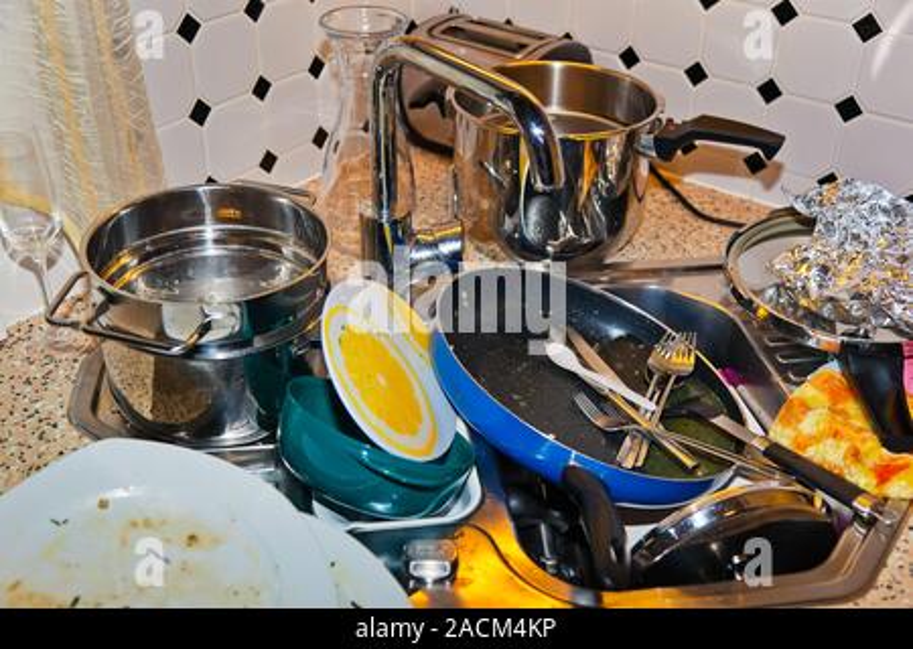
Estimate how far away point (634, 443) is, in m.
0.850
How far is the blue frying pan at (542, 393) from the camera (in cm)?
88.5
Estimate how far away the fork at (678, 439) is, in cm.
82.4
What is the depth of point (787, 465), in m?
0.788
